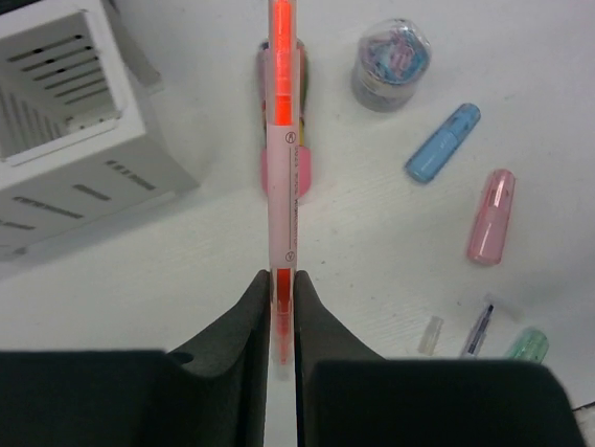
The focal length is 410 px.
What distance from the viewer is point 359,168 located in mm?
368

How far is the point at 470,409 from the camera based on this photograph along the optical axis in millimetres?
32

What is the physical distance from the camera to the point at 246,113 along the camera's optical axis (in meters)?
0.377

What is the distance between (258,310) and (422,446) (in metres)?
0.078

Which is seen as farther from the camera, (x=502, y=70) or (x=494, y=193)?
(x=502, y=70)

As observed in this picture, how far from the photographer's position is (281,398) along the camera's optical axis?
0.340 meters

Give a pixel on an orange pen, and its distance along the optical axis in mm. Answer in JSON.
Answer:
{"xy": [284, 187], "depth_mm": 126}

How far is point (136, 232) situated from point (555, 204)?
0.375 metres

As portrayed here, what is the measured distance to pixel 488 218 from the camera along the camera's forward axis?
346 mm

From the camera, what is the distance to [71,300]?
0.357 meters

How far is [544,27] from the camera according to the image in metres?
0.382

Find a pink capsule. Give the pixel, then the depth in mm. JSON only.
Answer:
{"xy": [491, 217], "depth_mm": 346}

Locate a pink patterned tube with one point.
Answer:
(264, 173)

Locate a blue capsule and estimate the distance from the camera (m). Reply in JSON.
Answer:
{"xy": [442, 143], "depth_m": 0.354}

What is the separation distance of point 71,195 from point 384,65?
256mm

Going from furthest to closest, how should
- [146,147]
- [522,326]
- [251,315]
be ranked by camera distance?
[522,326], [146,147], [251,315]

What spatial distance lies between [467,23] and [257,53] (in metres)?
0.201

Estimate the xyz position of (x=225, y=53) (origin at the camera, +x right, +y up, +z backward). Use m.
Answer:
(-0.068, 0.159, -0.386)

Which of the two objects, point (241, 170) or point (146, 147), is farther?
point (241, 170)

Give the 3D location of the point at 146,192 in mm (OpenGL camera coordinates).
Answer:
(-122, 25, -332)

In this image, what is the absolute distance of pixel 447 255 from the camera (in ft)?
1.162

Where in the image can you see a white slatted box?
(55, 135)
